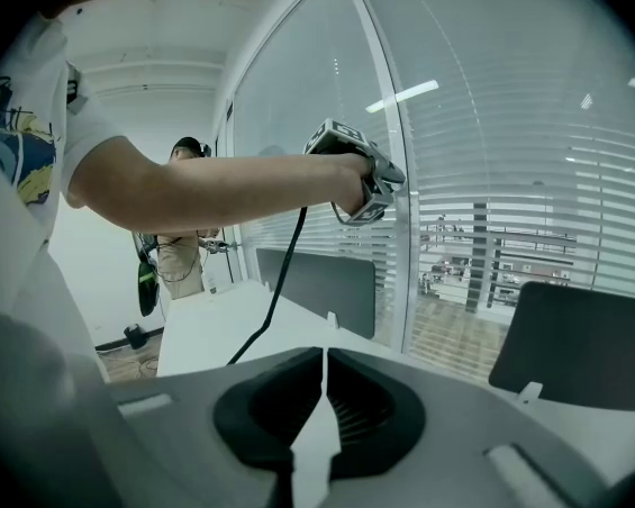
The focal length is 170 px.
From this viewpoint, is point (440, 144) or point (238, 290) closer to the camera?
point (440, 144)

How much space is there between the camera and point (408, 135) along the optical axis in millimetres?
306

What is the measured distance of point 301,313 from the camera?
0.657 metres

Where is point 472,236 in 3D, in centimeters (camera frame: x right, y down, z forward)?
(29.2, -3.6, 25.1)

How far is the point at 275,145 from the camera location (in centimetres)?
70.3

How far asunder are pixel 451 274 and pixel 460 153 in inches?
9.58

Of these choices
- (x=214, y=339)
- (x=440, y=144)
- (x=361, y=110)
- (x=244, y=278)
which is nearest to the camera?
(x=440, y=144)

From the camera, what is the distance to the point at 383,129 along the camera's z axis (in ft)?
1.118

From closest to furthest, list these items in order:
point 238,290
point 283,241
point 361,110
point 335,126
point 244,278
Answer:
point 335,126
point 361,110
point 283,241
point 238,290
point 244,278

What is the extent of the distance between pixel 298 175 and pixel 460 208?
0.306 metres

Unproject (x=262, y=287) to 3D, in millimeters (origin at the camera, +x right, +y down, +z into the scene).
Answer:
(-338, 201, 1004)

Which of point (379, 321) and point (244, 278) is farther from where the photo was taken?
point (244, 278)

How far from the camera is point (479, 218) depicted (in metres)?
0.237

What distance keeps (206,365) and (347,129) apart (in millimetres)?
649

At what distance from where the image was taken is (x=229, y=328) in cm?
58.0

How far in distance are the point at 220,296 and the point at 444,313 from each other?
1.063 m

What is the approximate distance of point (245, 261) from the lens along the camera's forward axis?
129.3 centimetres

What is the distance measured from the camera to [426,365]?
12.61 inches

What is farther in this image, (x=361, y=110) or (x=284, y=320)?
(x=284, y=320)

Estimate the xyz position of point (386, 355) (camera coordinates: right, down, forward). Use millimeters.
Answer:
(179, 266, 382)

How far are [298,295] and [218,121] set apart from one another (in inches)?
88.80

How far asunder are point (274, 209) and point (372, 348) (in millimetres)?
435

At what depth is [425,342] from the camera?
0.341 m
